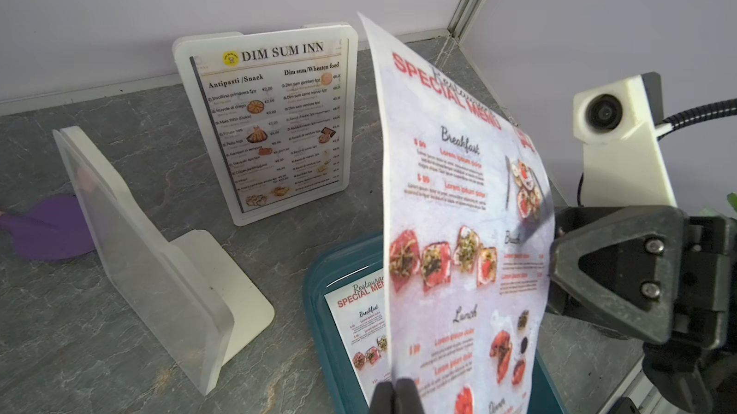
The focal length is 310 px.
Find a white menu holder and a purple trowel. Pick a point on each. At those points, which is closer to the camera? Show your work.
White menu holder: at (182, 283), depth ≈ 19.1 cm
Purple trowel: at (50, 234), depth ≈ 34.7 cm
Depths: 19.1 < 34.7
Closer to the camera: white menu holder
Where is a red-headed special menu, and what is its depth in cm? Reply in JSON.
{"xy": [468, 205], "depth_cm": 12.3}
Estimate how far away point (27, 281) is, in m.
0.332
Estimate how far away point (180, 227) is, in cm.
39.7
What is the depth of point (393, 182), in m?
0.093
